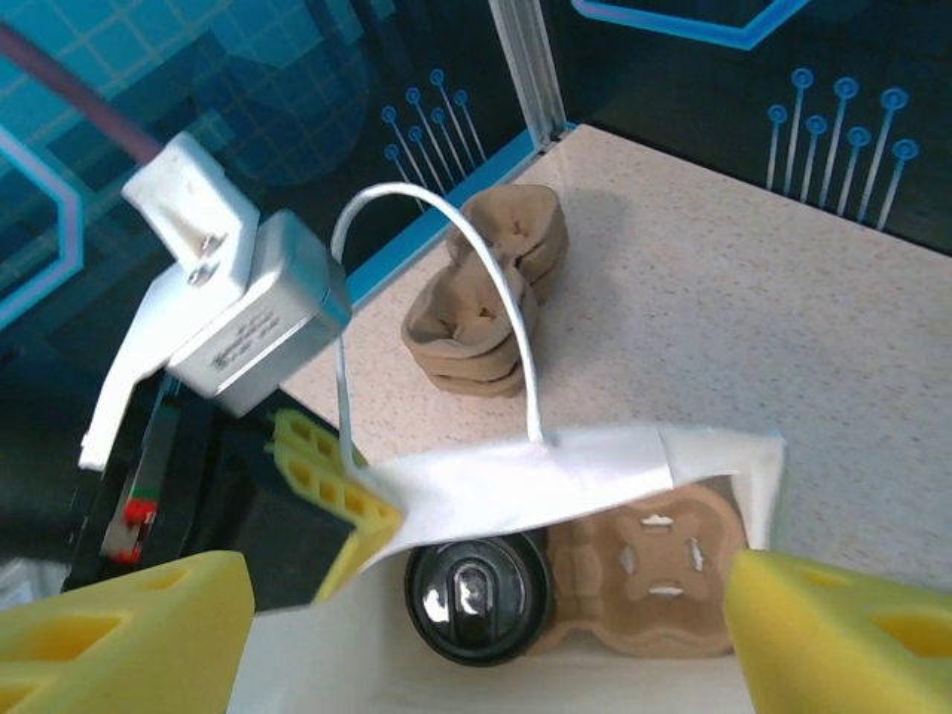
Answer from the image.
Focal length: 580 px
Question: Right or left: which way to slide the gripper toward the brown cardboard carrier located at 650,574? Tell me briefly.
Answer: The brown cardboard carrier located at 650,574? right.

Question: Along the gripper's own up/down axis, how far is the takeout coffee located at 476,595 from the gripper's pointing line? Roughly is fine. Tell me briefly.
Answer: Roughly 19 centimeters down.

Question: How far does the arm still need to advance before the fingertips are even with the brown cardboard carrier located at 650,574? Roughly is fine. Tell me briefly.
Answer: Around 22 centimeters to go.

